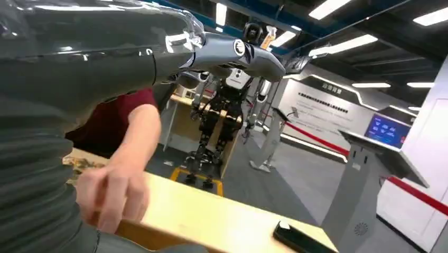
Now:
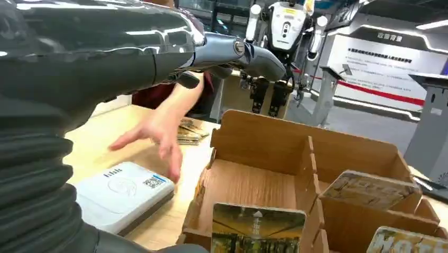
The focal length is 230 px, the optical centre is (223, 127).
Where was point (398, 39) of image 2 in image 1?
[338, 91]
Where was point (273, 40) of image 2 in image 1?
[227, 79]
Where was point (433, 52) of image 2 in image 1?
[363, 107]
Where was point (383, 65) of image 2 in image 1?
[325, 112]
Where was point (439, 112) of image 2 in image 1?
[358, 167]
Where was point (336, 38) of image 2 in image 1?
[289, 82]
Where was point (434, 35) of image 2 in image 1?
[364, 93]
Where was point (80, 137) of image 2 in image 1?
out of view
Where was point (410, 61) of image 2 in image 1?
[347, 112]
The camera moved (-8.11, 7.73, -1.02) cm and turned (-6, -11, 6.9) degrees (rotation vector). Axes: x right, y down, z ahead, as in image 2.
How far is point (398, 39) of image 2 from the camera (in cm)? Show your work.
Same point in image 1: (338, 91)
Lens distortion: small
Without the rotation = (338, 91) rotated by (6, 11, -6.9) degrees = (396, 41)
Shift in x = 396 - 398 = -2 px, too small to triangulate
Depth ~ 554.3 cm
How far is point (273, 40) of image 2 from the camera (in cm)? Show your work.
Same point in image 1: (227, 79)
Lens distortion: small
Without the rotation = (227, 79) rotated by (6, 11, -6.9) degrees = (265, 49)
Shift in y = 49 - 40 = 9 px, too small to triangulate
Depth ~ 202.2 cm
